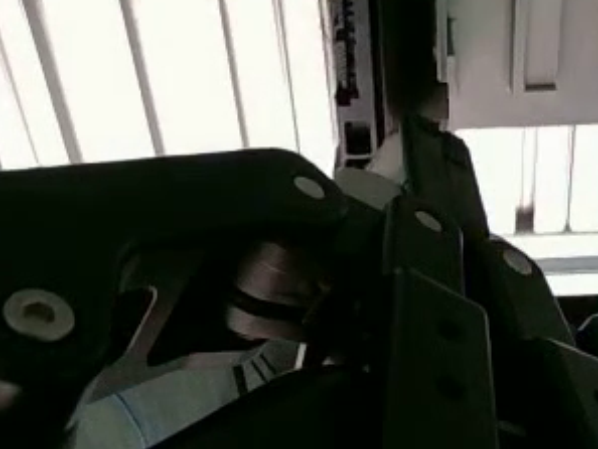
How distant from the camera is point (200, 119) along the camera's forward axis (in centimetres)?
34.3

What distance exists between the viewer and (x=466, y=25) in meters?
0.299

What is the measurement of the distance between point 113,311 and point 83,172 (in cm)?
2.2

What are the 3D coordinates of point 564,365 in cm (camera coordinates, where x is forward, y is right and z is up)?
(9.4, 3.2, -1.7)

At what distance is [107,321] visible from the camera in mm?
80

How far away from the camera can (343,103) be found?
0.552 ft

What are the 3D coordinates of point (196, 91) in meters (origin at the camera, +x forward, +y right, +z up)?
(0.336, -0.042, 0.055)

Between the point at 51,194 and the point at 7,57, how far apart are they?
0.890ft

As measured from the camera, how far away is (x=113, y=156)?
0.358 metres

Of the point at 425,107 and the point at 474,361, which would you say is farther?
the point at 425,107

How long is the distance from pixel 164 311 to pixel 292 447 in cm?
3.0

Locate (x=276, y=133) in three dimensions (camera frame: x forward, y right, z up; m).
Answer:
(0.343, -0.009, 0.039)

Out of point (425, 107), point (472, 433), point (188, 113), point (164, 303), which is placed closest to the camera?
point (472, 433)

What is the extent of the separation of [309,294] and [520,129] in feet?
0.791

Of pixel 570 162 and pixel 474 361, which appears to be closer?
pixel 474 361

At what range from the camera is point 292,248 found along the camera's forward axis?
0.107m

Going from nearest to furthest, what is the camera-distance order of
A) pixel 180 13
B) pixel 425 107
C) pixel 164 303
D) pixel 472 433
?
pixel 472 433, pixel 164 303, pixel 425 107, pixel 180 13

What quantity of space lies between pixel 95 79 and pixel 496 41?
0.165 meters

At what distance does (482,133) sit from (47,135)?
18.8 centimetres

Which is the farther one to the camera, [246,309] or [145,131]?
[145,131]

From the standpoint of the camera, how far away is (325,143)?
343 millimetres

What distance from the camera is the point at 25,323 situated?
0.247 ft

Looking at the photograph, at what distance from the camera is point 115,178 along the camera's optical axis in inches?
3.83
